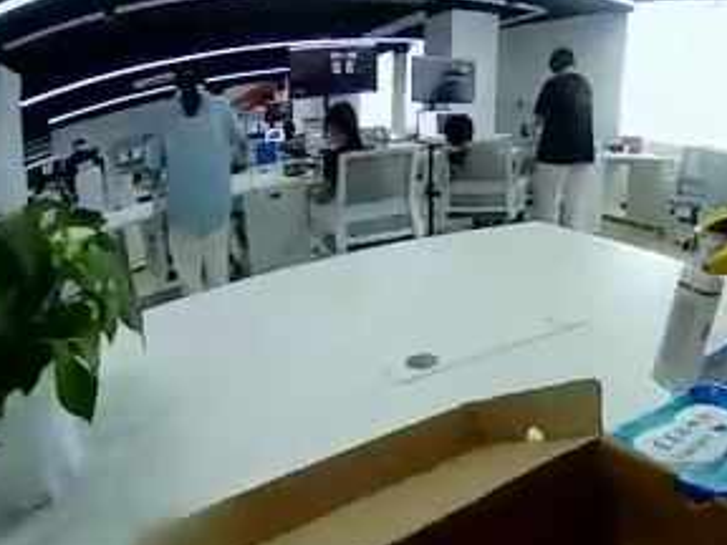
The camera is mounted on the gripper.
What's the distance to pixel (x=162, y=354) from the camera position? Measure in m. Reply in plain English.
Pixel (x=162, y=354) lies at roughly 0.790 meters from the camera.

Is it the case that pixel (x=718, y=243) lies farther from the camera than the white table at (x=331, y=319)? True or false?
false

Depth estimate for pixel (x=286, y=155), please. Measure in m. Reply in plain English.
From where the picture was taken, pixel (x=286, y=155) is about 5.391 meters away.

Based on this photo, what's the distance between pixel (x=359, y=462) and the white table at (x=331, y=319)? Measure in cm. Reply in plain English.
Measured point to point, pixel (x=359, y=462) and the white table at (x=331, y=319) are 42.8 centimeters apart.

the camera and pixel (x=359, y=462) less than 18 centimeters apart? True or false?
false

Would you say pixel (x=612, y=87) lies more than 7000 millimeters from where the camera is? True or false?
false

